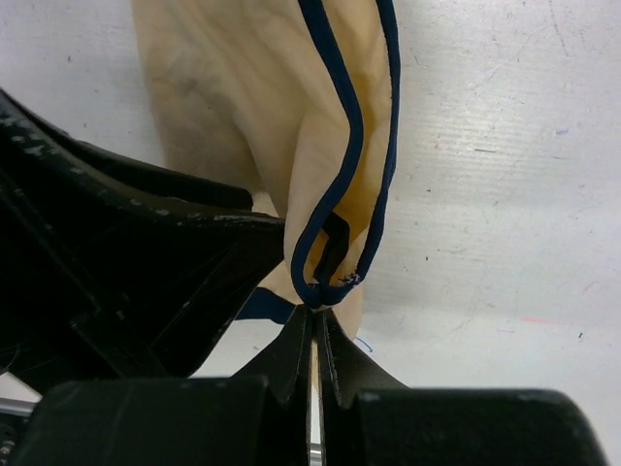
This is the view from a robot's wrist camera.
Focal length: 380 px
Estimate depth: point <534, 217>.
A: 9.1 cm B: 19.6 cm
B
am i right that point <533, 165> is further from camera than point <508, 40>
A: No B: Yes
B
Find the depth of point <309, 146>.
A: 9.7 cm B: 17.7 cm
B
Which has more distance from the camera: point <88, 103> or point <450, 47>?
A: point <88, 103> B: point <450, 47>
A
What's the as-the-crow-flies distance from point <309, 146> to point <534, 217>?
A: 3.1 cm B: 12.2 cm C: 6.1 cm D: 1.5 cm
B
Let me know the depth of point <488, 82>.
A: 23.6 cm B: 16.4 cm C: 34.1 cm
B
